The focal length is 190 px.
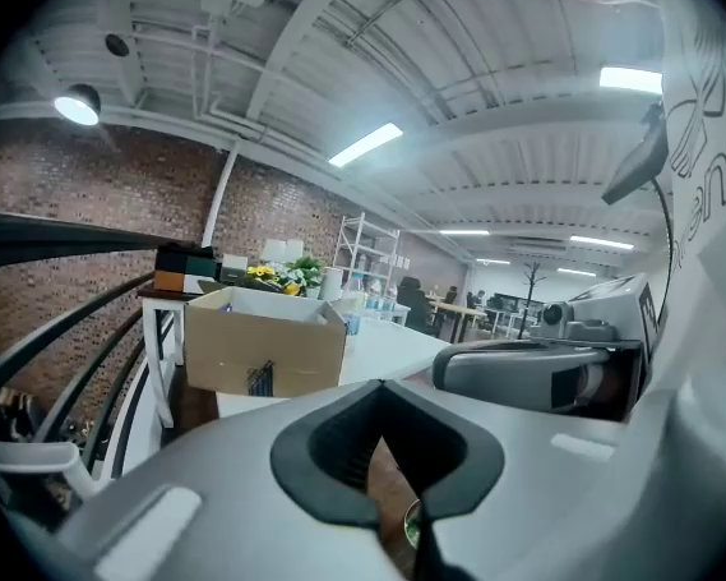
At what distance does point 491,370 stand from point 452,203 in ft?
13.86

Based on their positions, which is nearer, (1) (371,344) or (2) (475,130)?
(1) (371,344)

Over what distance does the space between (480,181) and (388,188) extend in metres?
1.83

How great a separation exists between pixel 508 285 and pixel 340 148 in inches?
195.77

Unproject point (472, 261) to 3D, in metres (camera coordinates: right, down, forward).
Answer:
(3.053, -0.833, 4.860)

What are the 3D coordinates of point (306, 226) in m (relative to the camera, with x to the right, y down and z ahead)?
(-1.006, -1.135, 3.298)

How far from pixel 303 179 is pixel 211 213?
1.61m

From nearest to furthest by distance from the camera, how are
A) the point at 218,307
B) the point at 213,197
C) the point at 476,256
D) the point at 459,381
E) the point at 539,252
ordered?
the point at 459,381, the point at 218,307, the point at 213,197, the point at 539,252, the point at 476,256

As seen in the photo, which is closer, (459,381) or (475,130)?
(459,381)

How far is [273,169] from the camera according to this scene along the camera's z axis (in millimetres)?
2707

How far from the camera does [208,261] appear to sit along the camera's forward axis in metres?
0.76

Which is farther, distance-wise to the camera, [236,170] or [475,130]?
[236,170]

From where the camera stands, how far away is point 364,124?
2115 millimetres

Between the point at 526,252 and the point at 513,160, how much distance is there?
2.95 m

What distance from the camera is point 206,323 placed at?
226mm

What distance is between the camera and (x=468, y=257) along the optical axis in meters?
4.87

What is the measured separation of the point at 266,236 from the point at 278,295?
2894 mm

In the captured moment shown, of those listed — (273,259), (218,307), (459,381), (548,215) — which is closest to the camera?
(459,381)

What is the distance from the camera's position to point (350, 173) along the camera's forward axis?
3242 mm

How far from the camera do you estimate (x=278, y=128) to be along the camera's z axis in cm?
224.5

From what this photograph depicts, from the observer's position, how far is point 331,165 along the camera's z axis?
306.6 cm

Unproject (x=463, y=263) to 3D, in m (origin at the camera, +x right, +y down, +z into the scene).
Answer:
(2.808, -0.761, 4.941)

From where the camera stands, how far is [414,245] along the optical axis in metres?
4.88
